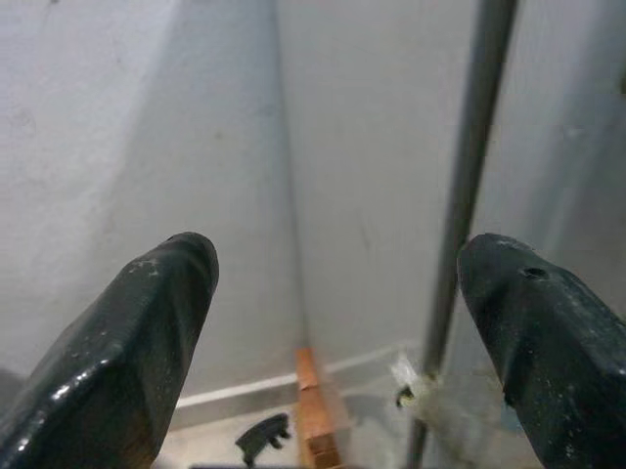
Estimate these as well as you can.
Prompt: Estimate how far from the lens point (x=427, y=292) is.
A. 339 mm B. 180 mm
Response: B. 180 mm

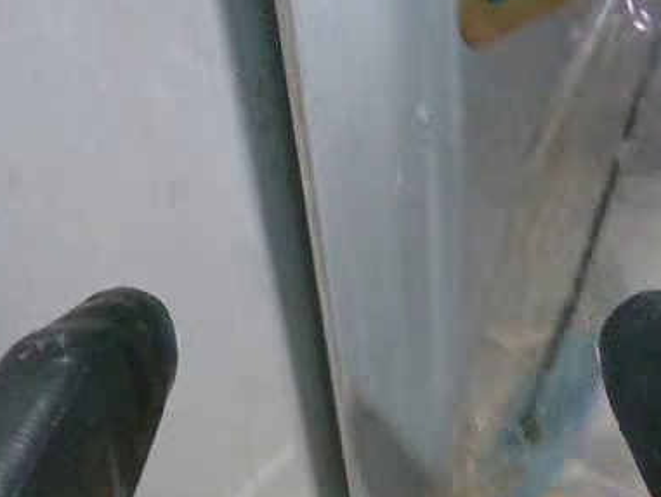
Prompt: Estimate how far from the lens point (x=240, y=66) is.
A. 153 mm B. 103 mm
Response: A. 153 mm

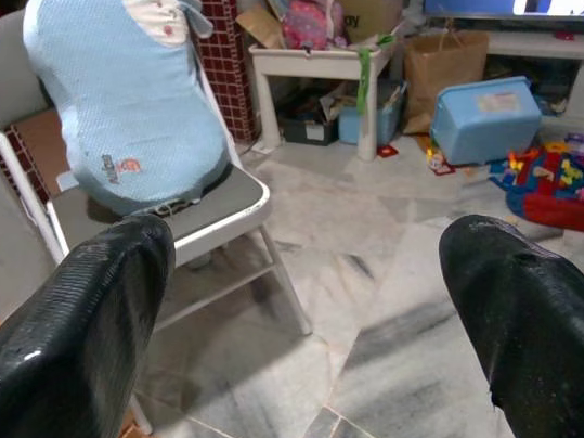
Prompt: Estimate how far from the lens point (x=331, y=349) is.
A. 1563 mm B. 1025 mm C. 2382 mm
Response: B. 1025 mm

